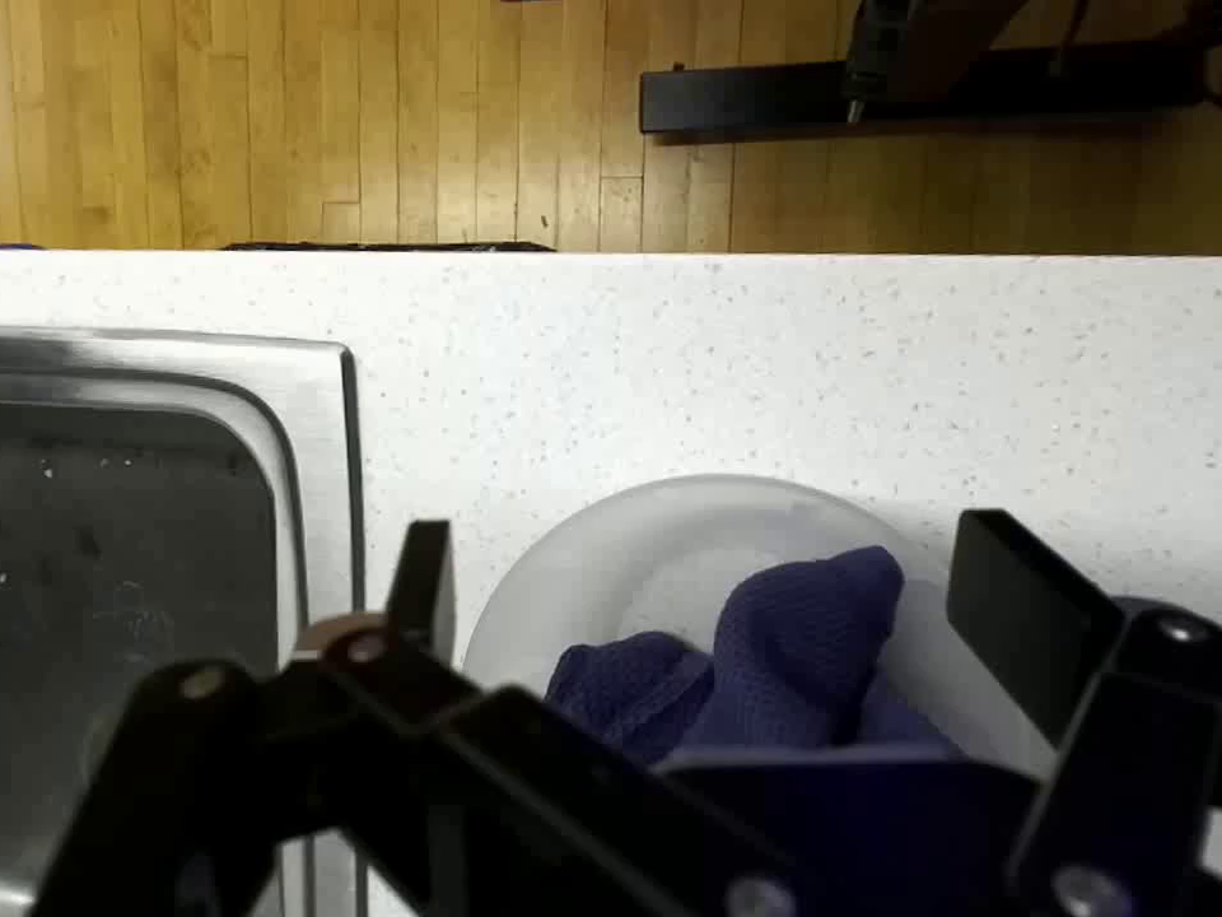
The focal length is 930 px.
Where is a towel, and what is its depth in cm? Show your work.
Location: (789, 689)
Opposite edges: (556, 667), (880, 649)
Size in the image = sqrt((880 - 556)^2 + (667 - 649)^2) = 324 px
Actual size: about 12.9 cm
Distance from the camera = focal length * actual size / size in the image = 930 * 12.9 / 324 = 37.0 cm
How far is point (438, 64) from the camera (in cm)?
138.8
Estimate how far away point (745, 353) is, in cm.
40.0
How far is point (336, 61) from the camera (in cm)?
142.4
